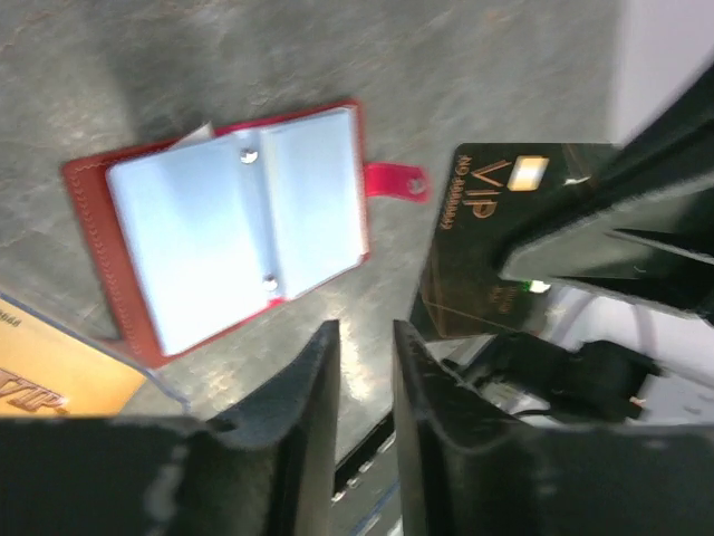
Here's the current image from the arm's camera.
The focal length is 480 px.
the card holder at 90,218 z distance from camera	0.201 metres.
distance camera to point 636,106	0.558 metres.
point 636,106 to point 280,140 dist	0.501 metres.
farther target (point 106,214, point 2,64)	Point 106,214.
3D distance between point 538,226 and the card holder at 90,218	0.175 metres.
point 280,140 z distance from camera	0.244 metres.
